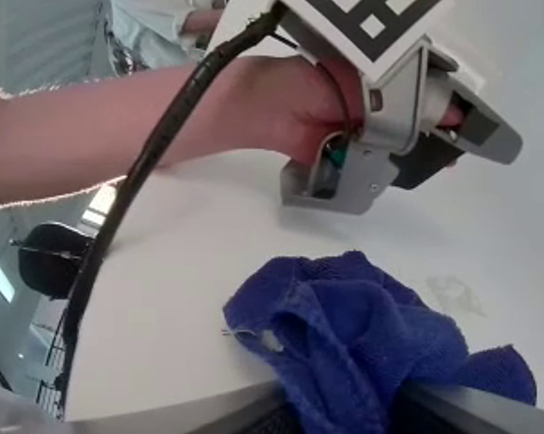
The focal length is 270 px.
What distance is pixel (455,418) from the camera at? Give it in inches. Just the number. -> 2.0
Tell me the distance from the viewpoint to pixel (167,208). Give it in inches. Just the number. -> 7.8
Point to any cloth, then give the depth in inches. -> (367,357), 3.3 inches
